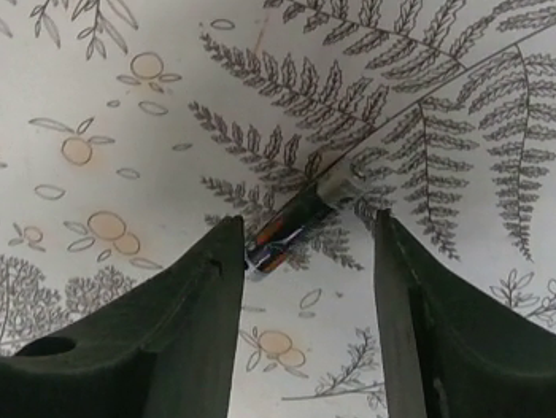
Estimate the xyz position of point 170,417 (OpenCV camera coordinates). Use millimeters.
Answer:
(-13, 25, 78)

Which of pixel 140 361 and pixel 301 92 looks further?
pixel 301 92

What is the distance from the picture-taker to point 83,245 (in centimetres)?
18.4

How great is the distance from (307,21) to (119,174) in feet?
0.218

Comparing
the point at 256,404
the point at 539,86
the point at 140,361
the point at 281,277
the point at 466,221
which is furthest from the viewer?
the point at 256,404

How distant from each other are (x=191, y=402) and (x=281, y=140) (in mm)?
75

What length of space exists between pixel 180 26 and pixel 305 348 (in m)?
0.101

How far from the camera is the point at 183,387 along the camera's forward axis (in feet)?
0.282

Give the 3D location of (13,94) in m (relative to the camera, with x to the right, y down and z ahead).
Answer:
(-0.066, -0.029, 0.158)

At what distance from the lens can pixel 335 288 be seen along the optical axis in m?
0.173

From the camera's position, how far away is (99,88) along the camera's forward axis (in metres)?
0.152

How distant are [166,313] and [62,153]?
8.9cm

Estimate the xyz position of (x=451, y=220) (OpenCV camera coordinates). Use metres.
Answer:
(0.043, 0.003, 0.153)

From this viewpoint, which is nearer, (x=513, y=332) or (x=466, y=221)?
(x=513, y=332)

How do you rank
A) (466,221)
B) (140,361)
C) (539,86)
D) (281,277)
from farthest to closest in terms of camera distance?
(281,277) → (466,221) → (539,86) → (140,361)

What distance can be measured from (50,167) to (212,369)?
8.8 cm

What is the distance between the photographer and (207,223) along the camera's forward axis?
0.170 metres

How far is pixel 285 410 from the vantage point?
0.681 ft

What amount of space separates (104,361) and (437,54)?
93mm

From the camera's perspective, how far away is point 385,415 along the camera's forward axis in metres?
0.199

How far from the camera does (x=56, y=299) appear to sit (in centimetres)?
19.9

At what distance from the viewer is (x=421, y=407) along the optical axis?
8.6 centimetres
